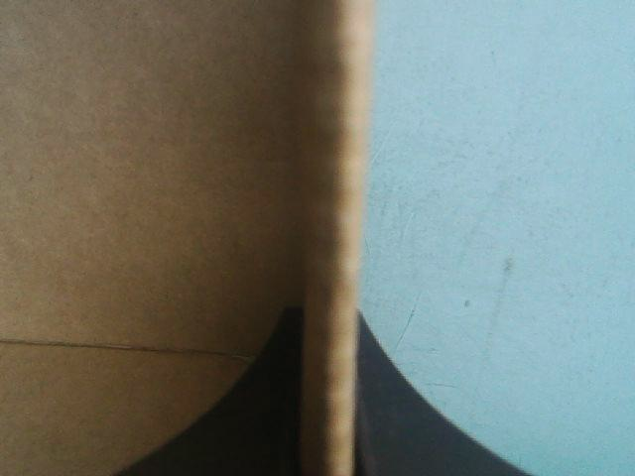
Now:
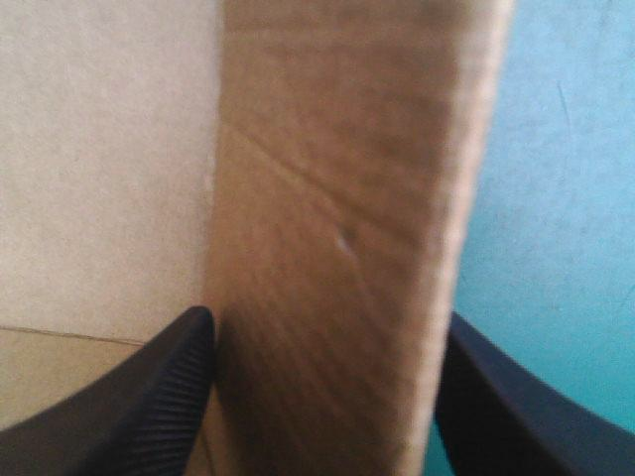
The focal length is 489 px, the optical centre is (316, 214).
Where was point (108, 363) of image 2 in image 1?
[119, 355]
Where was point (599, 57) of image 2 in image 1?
[384, 224]
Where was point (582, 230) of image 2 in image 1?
[378, 304]
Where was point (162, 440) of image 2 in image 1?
on the gripper
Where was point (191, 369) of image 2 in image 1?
on the gripper
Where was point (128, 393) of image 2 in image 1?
on the gripper
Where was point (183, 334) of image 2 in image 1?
on the gripper
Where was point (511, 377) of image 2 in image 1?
on the gripper
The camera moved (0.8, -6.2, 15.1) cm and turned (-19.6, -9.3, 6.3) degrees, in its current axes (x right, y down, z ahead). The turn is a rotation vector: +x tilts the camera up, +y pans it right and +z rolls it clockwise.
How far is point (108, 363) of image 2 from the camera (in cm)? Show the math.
Same point in image 1: (119, 355)
Lens distortion: small
Corrected for the turn = (119, 355) rotated by (19.6, 9.3, -6.3) degrees = (219, 196)
Disparity in y = 196 - 363 = -167 px
Pixels from centre = 196 - 214 = -18 px
Depth = (focal length · move down - pixels from centre · move ahead) / disparity = (489 · (-6.2) - (-18) · 15.1) / (-167) = (-3031.8 - (-271.8)) / (-167) = -2760 / (-167) = 16.5 cm
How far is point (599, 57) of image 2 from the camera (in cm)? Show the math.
Same point in image 1: (384, 224)
Lens distortion: small
Corrected for the turn = (384, 224) rotated by (19.6, 9.3, -6.3) degrees = (466, 35)
Disparity in x = 466 - 599 = -133 px
Pixels from centre = 466 - 316 = 150 px
Depth = (focal length · move right - pixels from centre · move ahead) / disparity = (489 · 0.8 - 150 · 15.1) / (-133) = (391.2 - 2265) / (-133) = -1873.8 / (-133) = 14.1 cm
